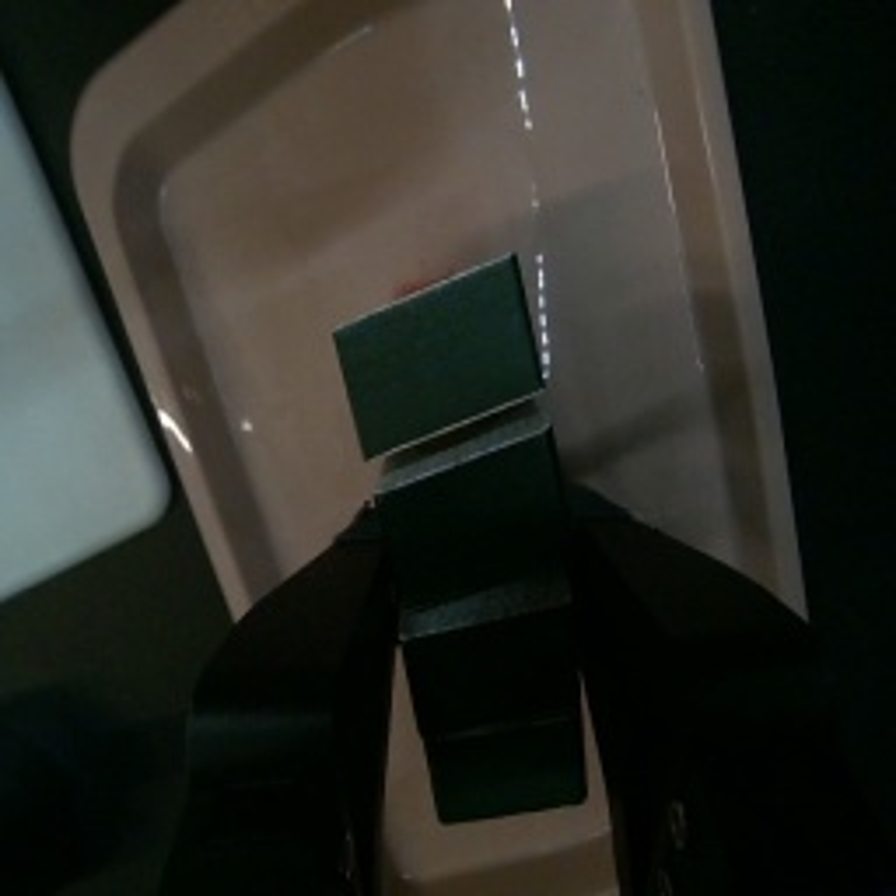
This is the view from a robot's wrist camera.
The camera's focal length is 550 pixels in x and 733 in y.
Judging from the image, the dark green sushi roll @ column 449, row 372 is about 3.4 cm long.
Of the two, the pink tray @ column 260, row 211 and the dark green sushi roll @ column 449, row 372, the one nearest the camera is the dark green sushi roll.
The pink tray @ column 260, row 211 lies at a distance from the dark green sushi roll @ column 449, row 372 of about 9.5 cm.
